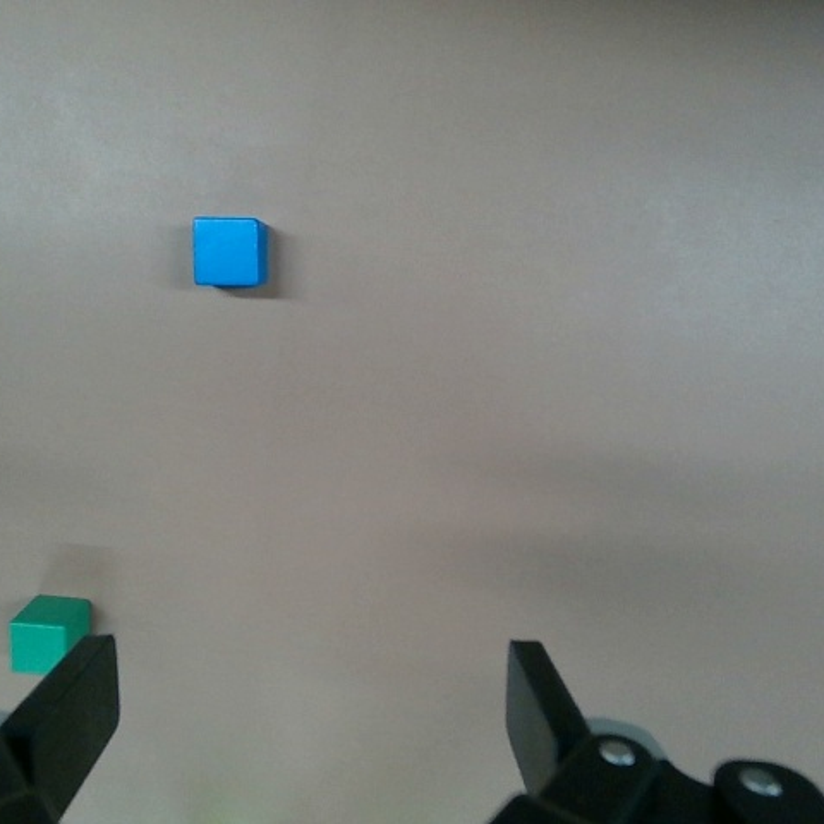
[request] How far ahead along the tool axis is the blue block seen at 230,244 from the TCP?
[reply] Roughly 353 millimetres
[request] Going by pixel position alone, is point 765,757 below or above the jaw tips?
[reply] Below
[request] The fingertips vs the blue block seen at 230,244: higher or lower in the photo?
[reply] Lower
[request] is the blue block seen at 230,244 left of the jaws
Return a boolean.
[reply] True
